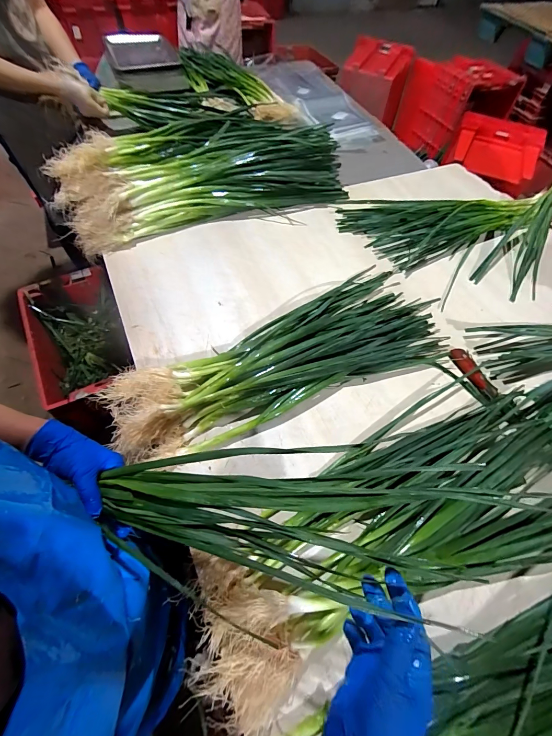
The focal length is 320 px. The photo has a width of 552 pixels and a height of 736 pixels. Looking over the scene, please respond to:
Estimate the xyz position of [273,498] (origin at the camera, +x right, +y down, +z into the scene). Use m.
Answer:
(-0.002, 0.132, 0.326)

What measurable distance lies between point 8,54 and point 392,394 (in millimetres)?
1418

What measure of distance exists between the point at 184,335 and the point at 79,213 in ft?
1.578

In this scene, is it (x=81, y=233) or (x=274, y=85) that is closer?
(x=81, y=233)

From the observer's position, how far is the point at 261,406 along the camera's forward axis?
60.8 centimetres

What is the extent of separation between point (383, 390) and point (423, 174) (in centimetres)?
83.9

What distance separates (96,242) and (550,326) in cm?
109.5

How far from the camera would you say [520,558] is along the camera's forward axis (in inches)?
19.09

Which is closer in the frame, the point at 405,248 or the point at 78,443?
the point at 78,443

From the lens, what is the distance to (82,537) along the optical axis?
0.286 meters

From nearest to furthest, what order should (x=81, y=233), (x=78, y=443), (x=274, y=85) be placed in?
(x=78, y=443), (x=81, y=233), (x=274, y=85)

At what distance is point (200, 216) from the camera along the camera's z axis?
2.870ft

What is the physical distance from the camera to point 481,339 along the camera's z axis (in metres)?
0.718

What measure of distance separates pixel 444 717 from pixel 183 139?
1.320 meters

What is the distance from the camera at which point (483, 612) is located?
46.5cm

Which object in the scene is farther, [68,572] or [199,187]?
[199,187]

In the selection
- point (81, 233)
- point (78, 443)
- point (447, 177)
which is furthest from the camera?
point (447, 177)

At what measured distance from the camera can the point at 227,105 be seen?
1246mm

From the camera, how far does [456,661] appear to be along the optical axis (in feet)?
1.415

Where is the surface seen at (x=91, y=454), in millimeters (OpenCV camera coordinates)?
(-242, 114, 425)

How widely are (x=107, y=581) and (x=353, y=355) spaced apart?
51.0 cm

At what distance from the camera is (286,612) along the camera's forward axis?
0.429 m

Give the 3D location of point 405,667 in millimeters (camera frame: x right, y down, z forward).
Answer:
(105, 242, 261)
